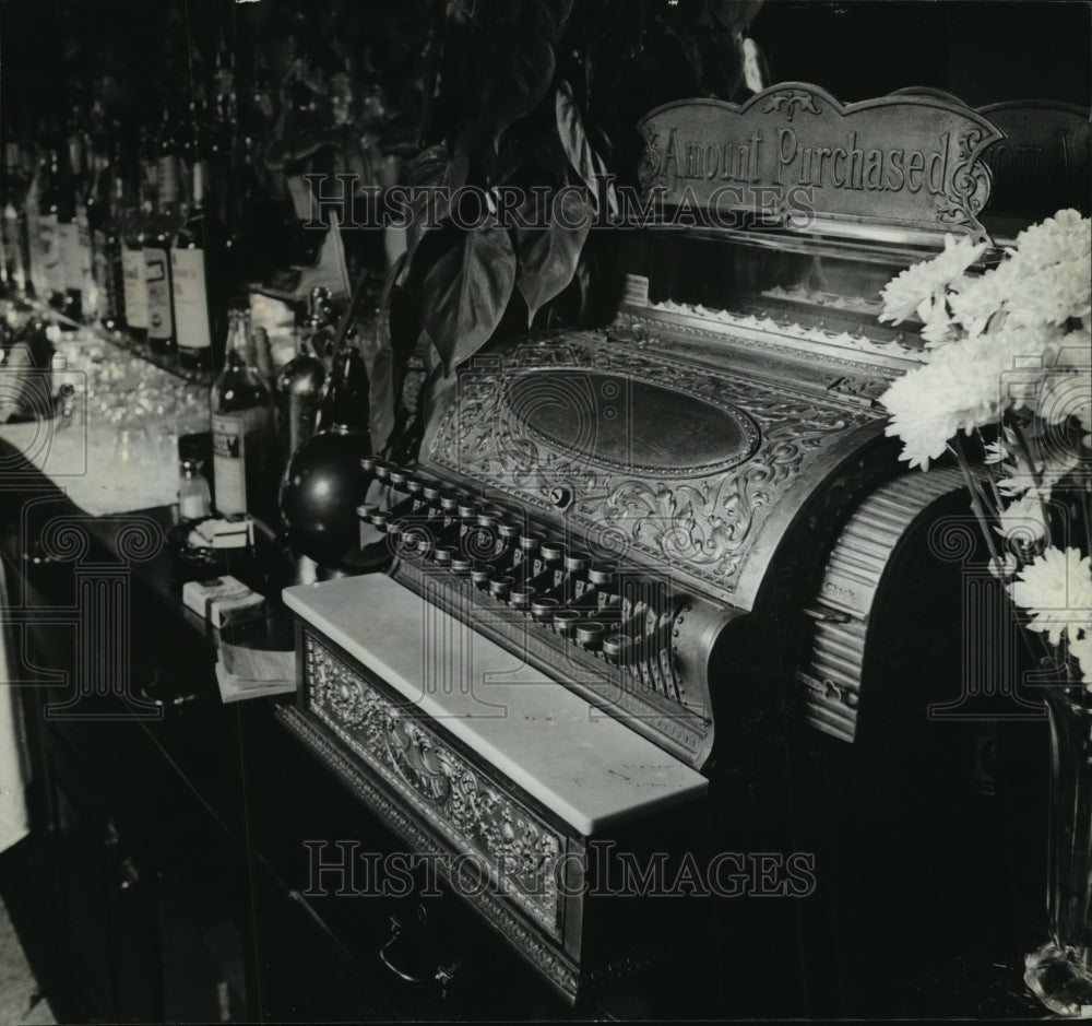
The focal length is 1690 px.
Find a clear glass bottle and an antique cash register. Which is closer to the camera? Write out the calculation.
Clear glass bottle: at (162, 244), depth ≈ 201.4 cm
Antique cash register: at (649, 529), depth ≈ 113.0 cm
Compare the depths: 113.0 < 201.4
Closer to the camera: antique cash register
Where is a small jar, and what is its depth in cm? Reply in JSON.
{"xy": [192, 479], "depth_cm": 172.1}
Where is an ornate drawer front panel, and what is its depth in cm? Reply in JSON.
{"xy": [440, 786], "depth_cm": 116.9}
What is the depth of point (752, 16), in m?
1.258
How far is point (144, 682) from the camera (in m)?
1.470
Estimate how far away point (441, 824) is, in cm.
117.0
